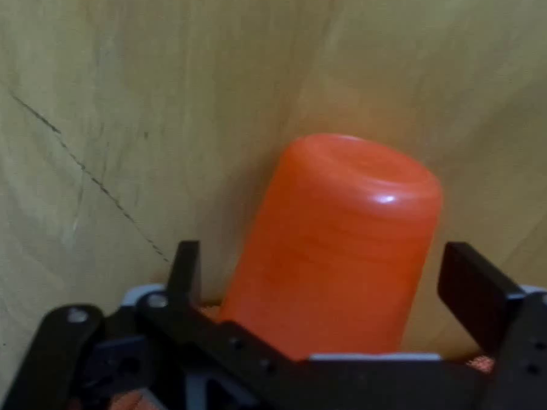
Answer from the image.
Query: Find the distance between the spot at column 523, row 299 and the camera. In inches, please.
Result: I'd say 4.9 inches.
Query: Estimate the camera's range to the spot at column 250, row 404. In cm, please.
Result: That's 7.9 centimetres.
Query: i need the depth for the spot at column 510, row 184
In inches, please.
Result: I'd estimate 7.9 inches.
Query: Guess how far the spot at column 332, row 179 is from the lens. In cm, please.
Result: 14.9 centimetres or so.
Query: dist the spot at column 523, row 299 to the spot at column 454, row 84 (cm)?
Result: Looks like 8.7 centimetres.
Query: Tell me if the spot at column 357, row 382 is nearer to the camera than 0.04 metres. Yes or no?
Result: no
